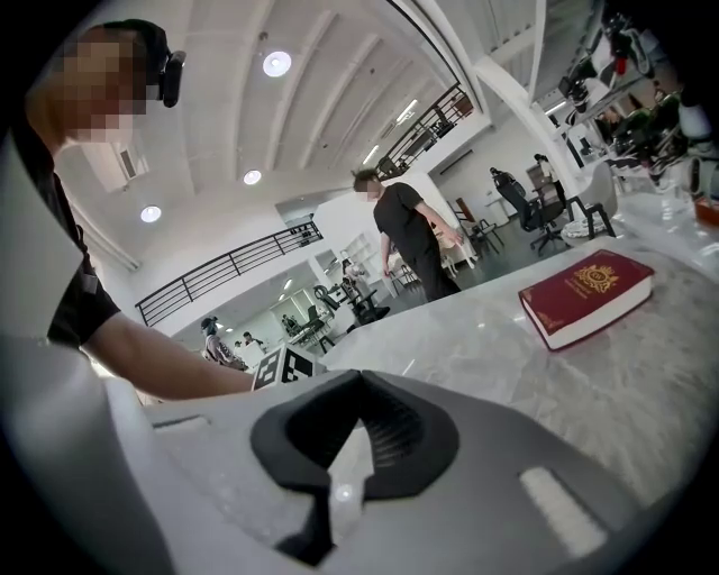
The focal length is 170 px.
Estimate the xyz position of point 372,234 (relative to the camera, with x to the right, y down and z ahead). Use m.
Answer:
(0.347, -1.410, 4.458)

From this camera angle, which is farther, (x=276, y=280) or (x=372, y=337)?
(x=276, y=280)

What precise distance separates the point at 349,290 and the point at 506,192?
4.077 m

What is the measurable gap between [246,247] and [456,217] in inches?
235.62

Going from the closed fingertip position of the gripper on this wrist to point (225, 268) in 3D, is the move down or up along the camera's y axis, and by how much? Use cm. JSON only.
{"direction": "up", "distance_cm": 58.2}

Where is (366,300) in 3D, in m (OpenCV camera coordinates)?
(0.087, 0.173, 2.033)

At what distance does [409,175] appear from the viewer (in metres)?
3.184

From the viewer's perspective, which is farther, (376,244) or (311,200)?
(311,200)

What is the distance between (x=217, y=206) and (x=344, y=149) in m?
5.977

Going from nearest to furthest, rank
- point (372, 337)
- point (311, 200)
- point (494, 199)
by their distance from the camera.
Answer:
1. point (372, 337)
2. point (494, 199)
3. point (311, 200)

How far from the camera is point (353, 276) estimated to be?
15.284 feet

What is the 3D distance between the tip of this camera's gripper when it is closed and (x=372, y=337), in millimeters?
678

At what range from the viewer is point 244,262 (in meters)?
4.767

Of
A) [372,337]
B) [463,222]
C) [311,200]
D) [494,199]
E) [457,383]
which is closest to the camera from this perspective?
[457,383]

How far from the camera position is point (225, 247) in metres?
4.547

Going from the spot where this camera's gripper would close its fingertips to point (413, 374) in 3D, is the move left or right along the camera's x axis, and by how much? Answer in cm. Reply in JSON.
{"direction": "right", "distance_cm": 13.5}

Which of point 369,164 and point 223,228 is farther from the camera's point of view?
point 369,164

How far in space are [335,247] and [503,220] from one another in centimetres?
551.1

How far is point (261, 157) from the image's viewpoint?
4845mm

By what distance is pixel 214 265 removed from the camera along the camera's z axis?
4.223 metres

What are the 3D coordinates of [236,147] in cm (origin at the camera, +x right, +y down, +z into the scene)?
(-380.2, -428.5, 364.0)

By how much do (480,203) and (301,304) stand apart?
28.245ft

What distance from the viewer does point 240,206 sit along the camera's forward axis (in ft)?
16.463

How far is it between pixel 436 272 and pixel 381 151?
8.972 m

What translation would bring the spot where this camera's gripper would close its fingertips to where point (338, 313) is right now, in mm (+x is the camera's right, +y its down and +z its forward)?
(-233, 266, 1809)

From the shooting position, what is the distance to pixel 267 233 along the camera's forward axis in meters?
5.402

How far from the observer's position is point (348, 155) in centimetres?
724.9
